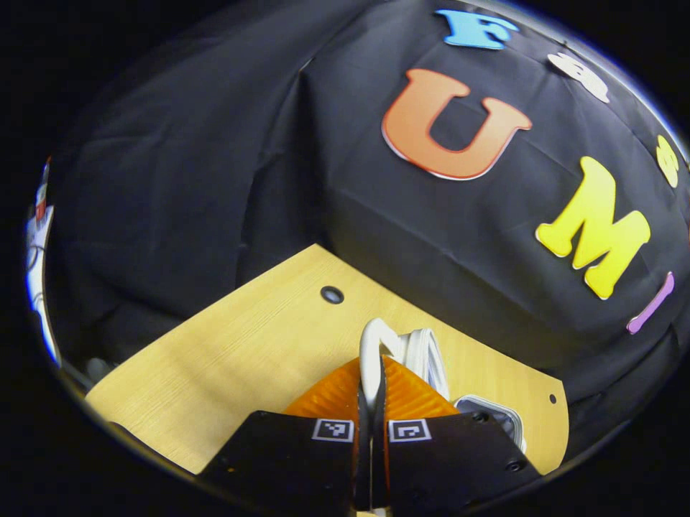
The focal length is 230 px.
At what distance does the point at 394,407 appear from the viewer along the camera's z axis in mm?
77

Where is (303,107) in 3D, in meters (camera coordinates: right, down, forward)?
(-0.116, -0.409, 0.428)

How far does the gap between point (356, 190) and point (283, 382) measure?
0.448 metres

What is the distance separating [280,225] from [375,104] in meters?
0.432

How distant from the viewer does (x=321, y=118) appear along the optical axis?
43.5 cm

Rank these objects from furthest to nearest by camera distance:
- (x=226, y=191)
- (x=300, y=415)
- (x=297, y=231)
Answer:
1. (x=297, y=231)
2. (x=226, y=191)
3. (x=300, y=415)

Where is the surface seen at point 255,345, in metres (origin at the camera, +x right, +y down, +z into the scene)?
(-0.135, 0.141, 0.294)

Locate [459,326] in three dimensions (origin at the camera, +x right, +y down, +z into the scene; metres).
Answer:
(0.296, 0.205, 0.520)

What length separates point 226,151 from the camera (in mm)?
422

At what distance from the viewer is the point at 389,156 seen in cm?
44.1

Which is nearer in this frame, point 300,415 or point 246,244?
point 300,415

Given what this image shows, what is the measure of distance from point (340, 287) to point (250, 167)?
40.2cm

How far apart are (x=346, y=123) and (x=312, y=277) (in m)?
0.402

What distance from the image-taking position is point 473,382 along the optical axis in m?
0.384

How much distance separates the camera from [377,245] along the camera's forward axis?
1.731ft

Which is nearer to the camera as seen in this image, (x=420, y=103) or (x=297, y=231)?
(x=420, y=103)

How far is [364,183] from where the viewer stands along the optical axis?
0.484 metres

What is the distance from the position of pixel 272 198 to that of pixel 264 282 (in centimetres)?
29.6

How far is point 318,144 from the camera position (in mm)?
475

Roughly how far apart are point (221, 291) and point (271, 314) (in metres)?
0.435

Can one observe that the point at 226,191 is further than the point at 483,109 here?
Yes

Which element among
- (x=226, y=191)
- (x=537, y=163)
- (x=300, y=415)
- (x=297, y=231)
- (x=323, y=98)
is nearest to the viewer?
(x=300, y=415)

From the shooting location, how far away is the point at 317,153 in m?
0.487
